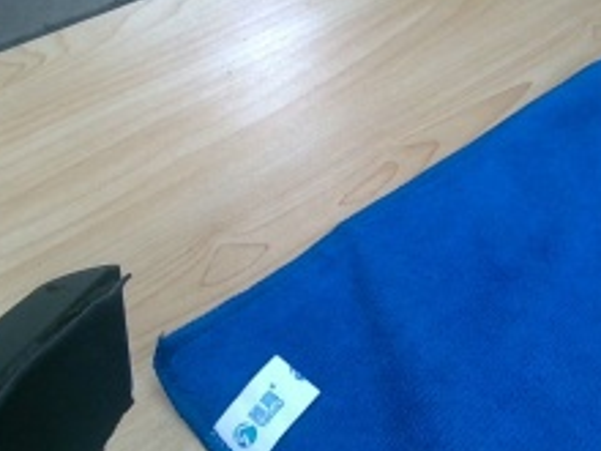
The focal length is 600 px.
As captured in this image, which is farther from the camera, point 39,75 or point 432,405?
point 39,75

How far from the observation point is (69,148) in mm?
276

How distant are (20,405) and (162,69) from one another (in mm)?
270

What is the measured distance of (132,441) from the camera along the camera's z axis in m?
0.192

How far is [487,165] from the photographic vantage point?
10.67 inches

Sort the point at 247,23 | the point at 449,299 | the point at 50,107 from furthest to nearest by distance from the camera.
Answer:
the point at 247,23
the point at 50,107
the point at 449,299

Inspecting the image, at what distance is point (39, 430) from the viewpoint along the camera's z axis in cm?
6.9

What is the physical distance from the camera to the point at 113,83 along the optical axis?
0.305 metres

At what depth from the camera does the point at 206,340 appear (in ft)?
0.700

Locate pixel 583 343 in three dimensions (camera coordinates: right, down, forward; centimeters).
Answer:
(10.5, 4.4, 21.3)

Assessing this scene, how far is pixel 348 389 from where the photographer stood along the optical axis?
20.2 cm

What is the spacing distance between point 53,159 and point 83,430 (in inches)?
8.47

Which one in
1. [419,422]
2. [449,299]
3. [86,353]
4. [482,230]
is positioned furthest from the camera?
[482,230]

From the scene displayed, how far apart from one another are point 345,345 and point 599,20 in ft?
0.876

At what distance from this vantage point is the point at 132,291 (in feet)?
0.749

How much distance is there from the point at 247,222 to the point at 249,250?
0.014m

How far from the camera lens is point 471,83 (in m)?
0.310

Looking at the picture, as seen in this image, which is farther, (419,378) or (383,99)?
(383,99)

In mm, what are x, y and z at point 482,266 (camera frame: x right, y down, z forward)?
(73, 17, 235)

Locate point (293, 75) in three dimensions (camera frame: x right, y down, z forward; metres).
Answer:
(-0.003, -0.077, 0.311)

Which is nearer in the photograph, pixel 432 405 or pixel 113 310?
pixel 113 310

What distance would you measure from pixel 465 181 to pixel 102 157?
16.4cm

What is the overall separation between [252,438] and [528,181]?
0.165 meters
